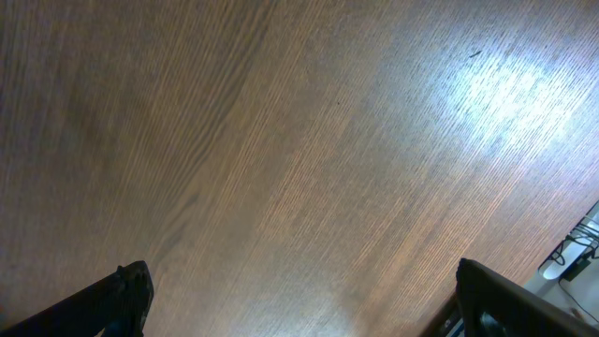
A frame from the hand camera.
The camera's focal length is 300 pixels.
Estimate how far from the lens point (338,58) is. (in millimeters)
259 mm

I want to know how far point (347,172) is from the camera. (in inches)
11.6 in

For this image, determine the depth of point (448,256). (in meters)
0.330 m

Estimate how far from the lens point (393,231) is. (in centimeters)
31.8 cm

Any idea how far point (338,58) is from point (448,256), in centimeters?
24.1 cm

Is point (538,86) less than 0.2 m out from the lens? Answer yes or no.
No

